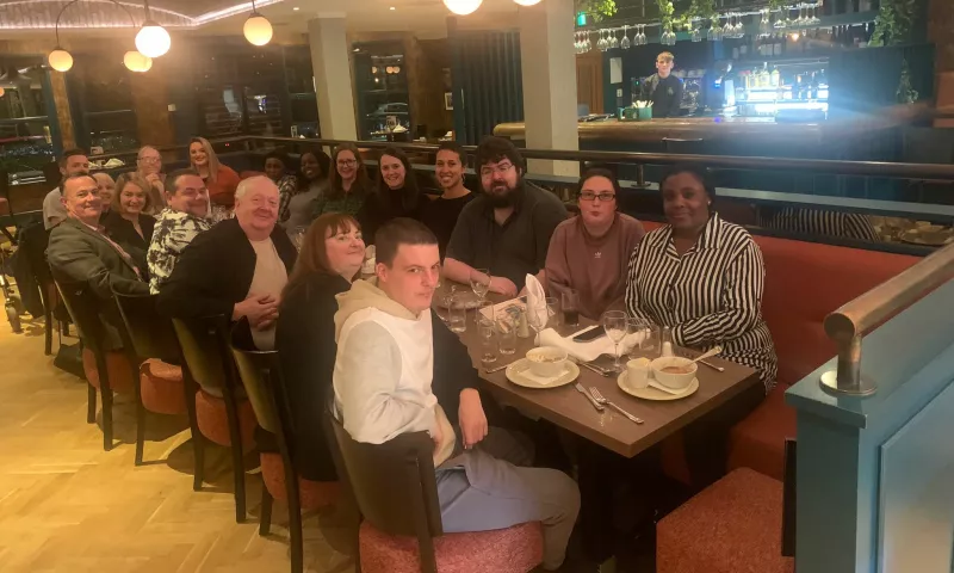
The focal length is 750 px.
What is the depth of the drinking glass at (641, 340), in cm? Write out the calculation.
Opposite edges: (642, 318), (642, 356)
Actual size ≈ 11.9 cm
Apparent size = 356 − 318 = 38 px
Depth = focal length × actual size ÷ apparent size = 750 × 11.9 ÷ 38 = 234.9 cm
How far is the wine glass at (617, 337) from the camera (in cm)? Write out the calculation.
Opposite edges: (616, 309), (616, 371)
Actual size ≈ 19.0 cm
Apparent size = 371 − 309 = 62 px
Depth = focal length × actual size ÷ apparent size = 750 × 19.0 ÷ 62 = 229.8 cm
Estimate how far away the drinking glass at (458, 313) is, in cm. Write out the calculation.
Opposite edges: (457, 293), (457, 334)
Actual size ≈ 15.3 cm
Apparent size = 334 − 293 = 41 px
Depth = focal length × actual size ÷ apparent size = 750 × 15.3 ÷ 41 = 279.9 cm
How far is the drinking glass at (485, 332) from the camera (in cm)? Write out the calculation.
Opposite edges: (483, 307), (491, 365)
Actual size ≈ 20.4 cm
Apparent size = √((491 − 483)² + (365 − 307)²) = 59 px
Depth = focal length × actual size ÷ apparent size = 750 × 20.4 ÷ 59 = 259.3 cm
